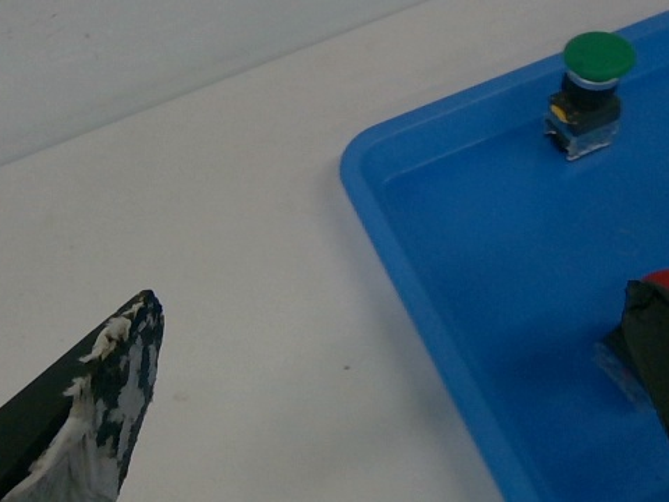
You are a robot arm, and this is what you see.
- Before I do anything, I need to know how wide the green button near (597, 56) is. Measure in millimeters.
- 38 millimeters
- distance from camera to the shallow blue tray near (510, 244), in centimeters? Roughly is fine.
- 33 centimeters
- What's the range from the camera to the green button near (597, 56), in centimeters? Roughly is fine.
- 31 centimeters
